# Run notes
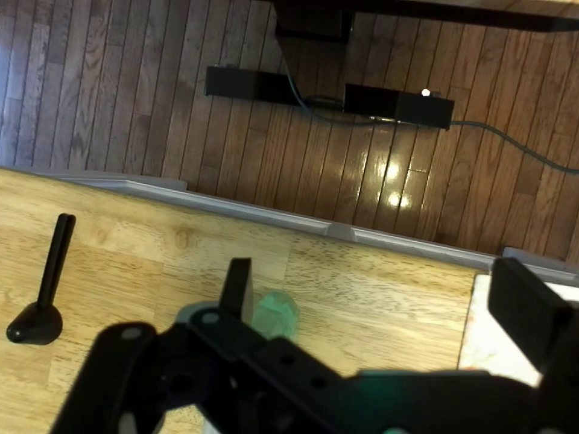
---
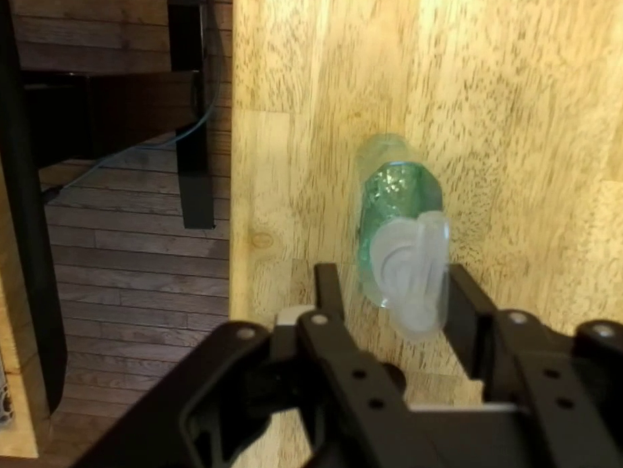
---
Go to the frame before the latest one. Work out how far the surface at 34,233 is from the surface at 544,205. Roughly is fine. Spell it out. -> forty-eight inches
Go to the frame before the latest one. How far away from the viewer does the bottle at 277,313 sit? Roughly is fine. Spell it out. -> twelve inches
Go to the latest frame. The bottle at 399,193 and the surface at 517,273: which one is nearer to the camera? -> the bottle at 399,193
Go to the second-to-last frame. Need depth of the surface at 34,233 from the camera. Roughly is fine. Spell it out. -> fifteen inches
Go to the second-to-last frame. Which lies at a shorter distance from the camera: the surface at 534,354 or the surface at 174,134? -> the surface at 534,354
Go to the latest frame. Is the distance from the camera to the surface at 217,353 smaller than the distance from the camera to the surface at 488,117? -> yes
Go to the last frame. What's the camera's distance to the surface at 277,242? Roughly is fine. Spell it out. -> thirteen inches
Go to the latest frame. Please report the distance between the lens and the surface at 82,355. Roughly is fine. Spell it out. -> fifty-seven inches
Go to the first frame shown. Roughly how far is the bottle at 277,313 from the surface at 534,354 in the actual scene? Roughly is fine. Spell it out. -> seven inches
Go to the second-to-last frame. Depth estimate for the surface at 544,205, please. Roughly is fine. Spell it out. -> forty-seven inches
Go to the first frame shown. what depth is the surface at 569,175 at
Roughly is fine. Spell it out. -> forty-seven inches
